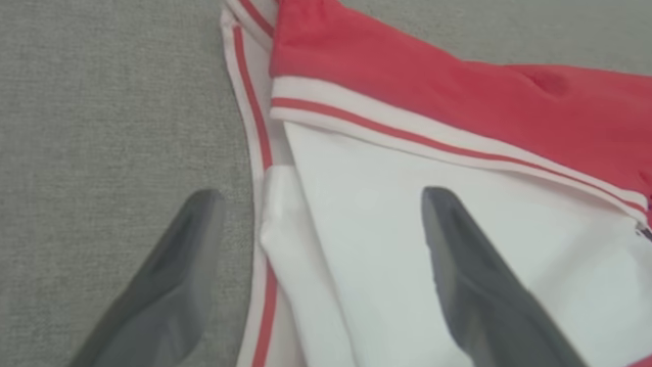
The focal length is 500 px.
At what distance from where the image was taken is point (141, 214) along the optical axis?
0.514ft

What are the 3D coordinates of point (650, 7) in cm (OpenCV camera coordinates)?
(26.8, -14.5, 40.1)

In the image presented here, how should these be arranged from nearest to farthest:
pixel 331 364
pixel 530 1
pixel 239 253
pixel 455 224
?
pixel 455 224, pixel 331 364, pixel 239 253, pixel 530 1

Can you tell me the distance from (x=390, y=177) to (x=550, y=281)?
0.067 metres

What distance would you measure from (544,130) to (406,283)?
0.102 metres

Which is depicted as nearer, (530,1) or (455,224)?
(455,224)

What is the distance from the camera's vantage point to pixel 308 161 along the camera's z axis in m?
0.168

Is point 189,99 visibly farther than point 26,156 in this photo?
Yes

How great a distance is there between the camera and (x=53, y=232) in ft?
0.477

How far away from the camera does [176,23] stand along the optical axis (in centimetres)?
20.4

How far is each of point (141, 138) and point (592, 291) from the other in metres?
0.163

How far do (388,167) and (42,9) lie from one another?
0.468 feet

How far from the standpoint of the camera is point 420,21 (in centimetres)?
26.3

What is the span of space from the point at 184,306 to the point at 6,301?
0.082m

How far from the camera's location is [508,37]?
0.935ft

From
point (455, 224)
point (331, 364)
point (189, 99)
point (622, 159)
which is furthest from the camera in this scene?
point (622, 159)

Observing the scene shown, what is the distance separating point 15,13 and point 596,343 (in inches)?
9.16

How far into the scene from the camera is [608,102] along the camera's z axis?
231 millimetres

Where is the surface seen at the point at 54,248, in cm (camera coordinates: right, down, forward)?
(-7.7, 1.9, 14.4)

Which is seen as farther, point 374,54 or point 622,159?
point 622,159

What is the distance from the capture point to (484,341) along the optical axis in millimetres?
74

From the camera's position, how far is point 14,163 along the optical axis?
0.152 m

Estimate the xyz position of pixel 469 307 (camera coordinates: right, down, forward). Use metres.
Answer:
(0.022, 0.019, 0.079)
